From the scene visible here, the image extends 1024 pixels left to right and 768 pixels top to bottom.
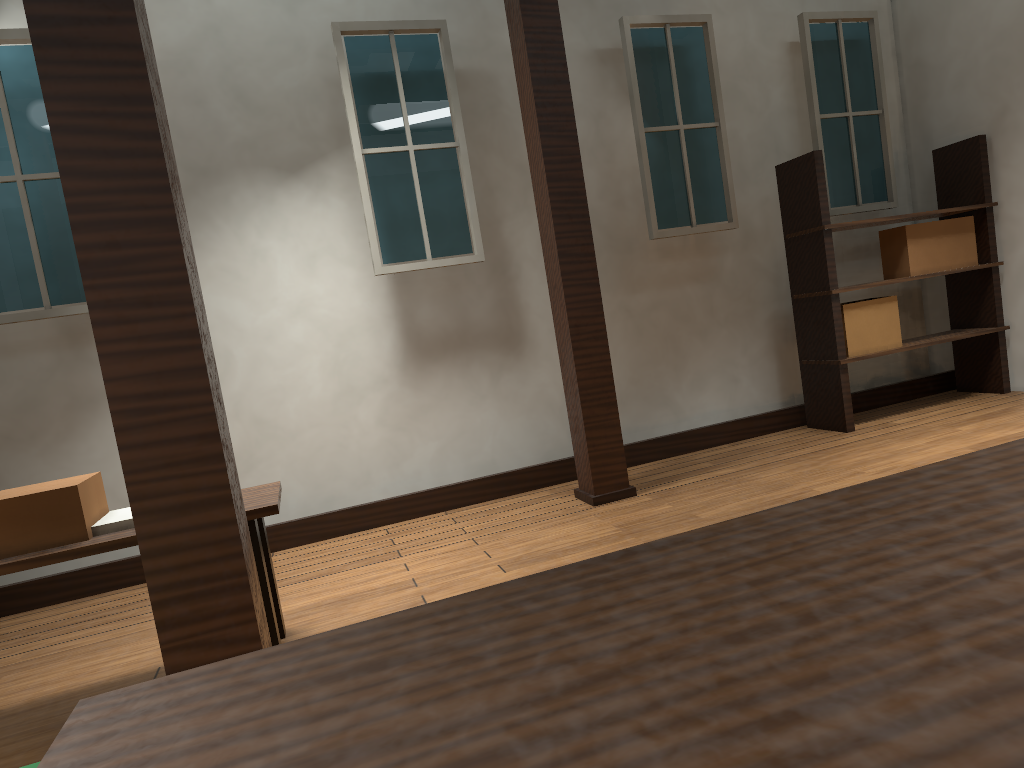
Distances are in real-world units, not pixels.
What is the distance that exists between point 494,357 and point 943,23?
4.919m

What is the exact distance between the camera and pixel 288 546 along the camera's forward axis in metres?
4.636

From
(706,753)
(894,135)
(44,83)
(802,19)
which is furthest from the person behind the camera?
(894,135)

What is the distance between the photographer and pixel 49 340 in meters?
4.421

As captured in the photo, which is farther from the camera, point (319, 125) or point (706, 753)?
point (319, 125)

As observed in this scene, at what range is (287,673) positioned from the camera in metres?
1.064

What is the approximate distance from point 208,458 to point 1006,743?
6.087ft

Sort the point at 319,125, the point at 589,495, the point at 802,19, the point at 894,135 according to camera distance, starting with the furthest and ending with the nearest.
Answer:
the point at 894,135, the point at 802,19, the point at 319,125, the point at 589,495

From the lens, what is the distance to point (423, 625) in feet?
3.808

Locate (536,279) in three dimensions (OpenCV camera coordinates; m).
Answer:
(0.195, -0.830, 5.417)

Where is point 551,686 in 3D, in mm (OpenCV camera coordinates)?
(52, 401, 903)

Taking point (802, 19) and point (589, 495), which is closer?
point (589, 495)

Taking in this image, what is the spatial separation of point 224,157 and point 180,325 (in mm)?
3299

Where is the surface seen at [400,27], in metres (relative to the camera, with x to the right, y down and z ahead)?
(-0.774, -2.475, 4.735)

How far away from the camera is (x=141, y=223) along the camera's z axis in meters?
1.865

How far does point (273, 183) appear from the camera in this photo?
480.0 centimetres

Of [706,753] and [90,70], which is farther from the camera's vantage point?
[90,70]

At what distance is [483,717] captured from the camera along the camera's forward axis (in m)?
0.857

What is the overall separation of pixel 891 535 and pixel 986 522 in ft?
0.543

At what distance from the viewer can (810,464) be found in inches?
183.06

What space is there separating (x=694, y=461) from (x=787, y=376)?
1.573m

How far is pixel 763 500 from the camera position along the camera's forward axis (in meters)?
4.038

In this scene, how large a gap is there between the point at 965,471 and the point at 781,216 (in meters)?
4.586
